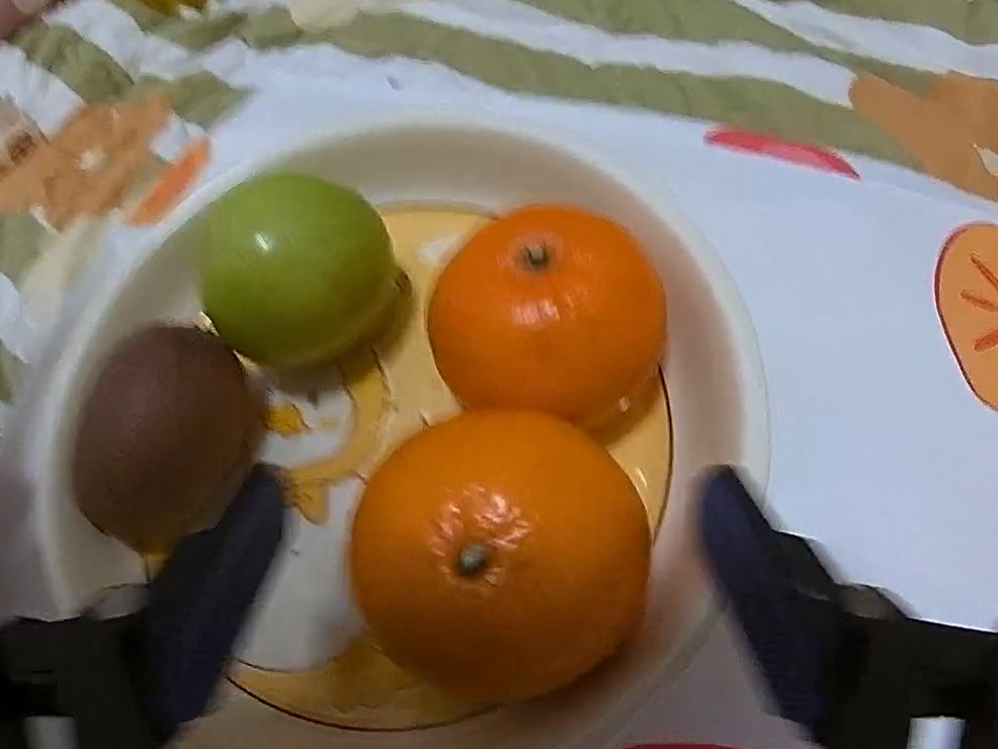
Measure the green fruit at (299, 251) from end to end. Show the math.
Real size ≈ 5.1 cm
Opposite edges: (299, 174), (299, 365)
Size in pixels = 365 - 174 = 191 px
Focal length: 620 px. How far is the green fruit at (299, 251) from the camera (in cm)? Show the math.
Distance from the camera = focal length · real size / size in pixels = 620 · 5.1 / 191 = 16.6 cm
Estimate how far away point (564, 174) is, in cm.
17.8
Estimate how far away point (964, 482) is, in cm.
13.4
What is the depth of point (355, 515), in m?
0.114
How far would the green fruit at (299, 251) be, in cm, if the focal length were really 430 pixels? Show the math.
Distance from the camera = focal length · real size / size in pixels = 430 · 5.1 / 191 = 11.5 cm
